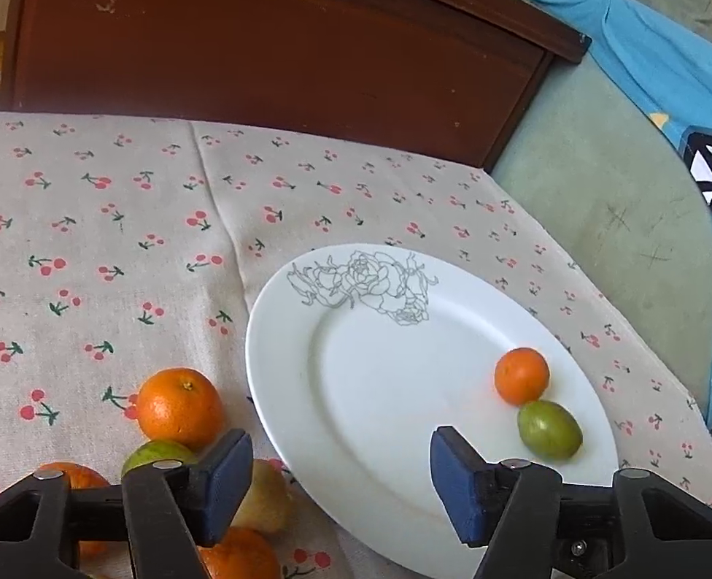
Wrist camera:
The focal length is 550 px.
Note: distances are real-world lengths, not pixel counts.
The Euclidean distance from the point at (670, 231) to the point at (355, 422) measures 292 mm.
The point at (422, 366) has a depth from the camera of 274 mm.
Out of the point at (314, 258) and the point at (54, 407), the one further from the camera is the point at (314, 258).
The distance of the point at (422, 366) from the point at (396, 128) is about 260 mm.
From the viewpoint of this photo, the point at (355, 422) is 229 mm away.
The distance separating the point at (314, 258) and the point at (54, 407) is roughly 153 mm.
Between the point at (396, 128) and the point at (670, 231), the one that comes first in depth is the point at (670, 231).
